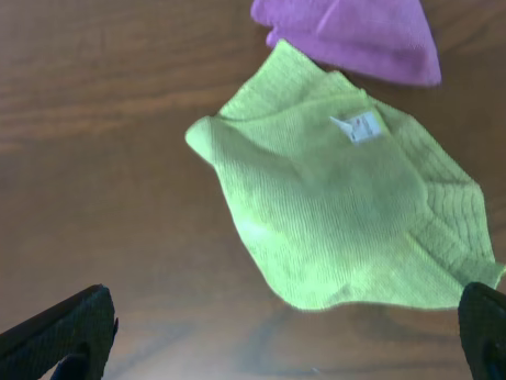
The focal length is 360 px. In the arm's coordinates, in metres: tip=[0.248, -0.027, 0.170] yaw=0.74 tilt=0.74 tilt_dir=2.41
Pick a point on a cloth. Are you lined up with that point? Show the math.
Cloth: pixel (358, 213)
Spot straight below the gripper: (300, 302)
Error right in the image ≈ 0.039 m
Error up in the image ≈ 0.056 m
Image right, in the arm's axes = (cos(yaw), sin(yaw)) = (cos(0.74), sin(0.74)) = (0.738, 0.674)
Image up, in the arm's axes = (-sin(yaw), cos(yaw)) = (-0.674, 0.738)
Move = error right × image right + error up × image up = 0.039 × (0.738, 0.674) + 0.056 × (-0.674, 0.738) = (-0.009, 0.068) m
Goal = tip + move = (0.248, -0.027) + (-0.009, 0.068) = (0.239, 0.041) m
Length of the move = √((-0.009)² + 0.068²) = 0.069 m
Lined up (within 0.02 m)? 0.069 ≥ 0.02, so no
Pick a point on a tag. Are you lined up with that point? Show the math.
Tag: pixel (361, 127)
Spot straight below the gripper: (300, 302)
Error right in the image ≈ 0.049 m
Error up in the image ≈ 0.130 m
Image right, in the arm's axes = (cos(yaw), sin(yaw)) = (cos(0.74), sin(0.74)) = (0.738, 0.674)
Image up, in the arm's axes = (-sin(yaw), cos(yaw)) = (-0.674, 0.738)
Move = error right × image right + error up × image up = 0.049 × (0.738, 0.674) + 0.130 × (-0.674, 0.738) = (-0.051, 0.129) m
Goal = tip + move = (0.248, -0.027) + (-0.051, 0.129) = (0.197, 0.102) m
Length of the move = √((-0.051)² + 0.129²) = 0.139 m
Lined up (within 0.02 m)? 0.139 ≥ 0.02, so no
